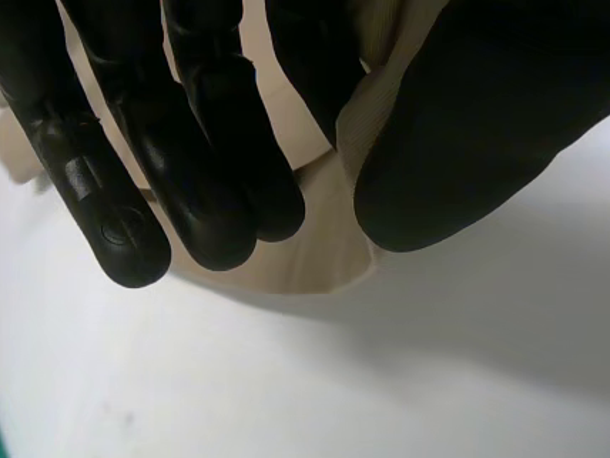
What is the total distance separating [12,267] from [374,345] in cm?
33.0

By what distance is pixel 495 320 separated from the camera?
0.604 feet

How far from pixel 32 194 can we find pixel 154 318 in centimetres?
20.1

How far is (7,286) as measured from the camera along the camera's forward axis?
1.372 feet

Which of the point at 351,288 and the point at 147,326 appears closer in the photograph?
the point at 351,288

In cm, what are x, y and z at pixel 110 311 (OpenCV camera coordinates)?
(-11.6, 4.9, 32.5)

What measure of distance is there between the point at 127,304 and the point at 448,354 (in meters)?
0.196

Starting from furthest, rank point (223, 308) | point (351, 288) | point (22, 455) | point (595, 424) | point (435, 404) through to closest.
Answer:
point (22, 455) > point (223, 308) > point (351, 288) > point (435, 404) > point (595, 424)

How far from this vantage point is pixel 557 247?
0.178 m

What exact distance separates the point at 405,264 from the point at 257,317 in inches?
2.98

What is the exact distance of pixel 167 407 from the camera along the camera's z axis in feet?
0.893

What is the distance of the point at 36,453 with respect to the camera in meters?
0.337

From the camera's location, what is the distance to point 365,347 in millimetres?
212

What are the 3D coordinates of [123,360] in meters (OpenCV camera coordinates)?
(-0.102, 0.074, 0.305)

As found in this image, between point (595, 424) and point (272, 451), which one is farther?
point (272, 451)

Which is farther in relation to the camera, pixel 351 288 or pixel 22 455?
pixel 22 455

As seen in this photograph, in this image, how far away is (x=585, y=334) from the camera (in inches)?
6.56

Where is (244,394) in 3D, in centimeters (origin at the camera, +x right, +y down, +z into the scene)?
(-2.7, 7.4, 24.3)

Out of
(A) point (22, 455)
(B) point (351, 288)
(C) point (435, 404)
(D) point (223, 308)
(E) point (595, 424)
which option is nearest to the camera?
(E) point (595, 424)

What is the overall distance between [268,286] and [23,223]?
0.894 ft

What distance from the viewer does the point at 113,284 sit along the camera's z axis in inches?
12.99

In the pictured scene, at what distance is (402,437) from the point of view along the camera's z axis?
19.2cm

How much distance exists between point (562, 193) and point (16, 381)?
362 millimetres
